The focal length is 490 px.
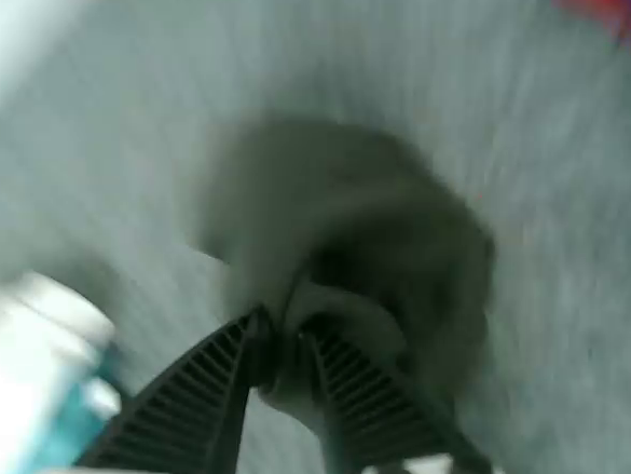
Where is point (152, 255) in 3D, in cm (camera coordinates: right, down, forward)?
(-10.1, 1.1, 30.1)

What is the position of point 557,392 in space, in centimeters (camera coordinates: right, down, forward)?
(12.6, 8.1, 25.5)

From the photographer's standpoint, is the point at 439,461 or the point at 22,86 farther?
the point at 22,86

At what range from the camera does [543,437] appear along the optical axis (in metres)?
0.26

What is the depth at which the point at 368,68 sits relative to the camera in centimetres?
28.9

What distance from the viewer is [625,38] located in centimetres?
26.5

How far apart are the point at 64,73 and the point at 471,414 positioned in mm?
331

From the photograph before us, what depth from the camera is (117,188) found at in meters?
0.31

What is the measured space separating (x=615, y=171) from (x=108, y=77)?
1.008 feet

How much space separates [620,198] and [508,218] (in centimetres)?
5.6

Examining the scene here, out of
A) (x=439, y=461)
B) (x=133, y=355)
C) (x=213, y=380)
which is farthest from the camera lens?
(x=133, y=355)

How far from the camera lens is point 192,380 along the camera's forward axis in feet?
0.33

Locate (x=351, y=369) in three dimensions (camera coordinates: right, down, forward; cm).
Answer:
(0.8, 2.9, 10.6)

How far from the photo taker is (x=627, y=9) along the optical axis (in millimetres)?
259

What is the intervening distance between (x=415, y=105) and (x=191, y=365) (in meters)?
0.22

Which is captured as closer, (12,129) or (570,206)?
(570,206)

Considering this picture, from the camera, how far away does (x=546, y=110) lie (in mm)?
268

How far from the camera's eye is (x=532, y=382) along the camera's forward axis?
10.11 inches

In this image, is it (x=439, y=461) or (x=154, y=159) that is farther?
(x=154, y=159)

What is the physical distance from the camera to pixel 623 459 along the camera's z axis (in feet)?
0.81

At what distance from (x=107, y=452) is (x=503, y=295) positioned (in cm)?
22.6

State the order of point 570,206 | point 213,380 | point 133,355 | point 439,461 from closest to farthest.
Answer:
point 439,461, point 213,380, point 570,206, point 133,355

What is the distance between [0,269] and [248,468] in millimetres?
208
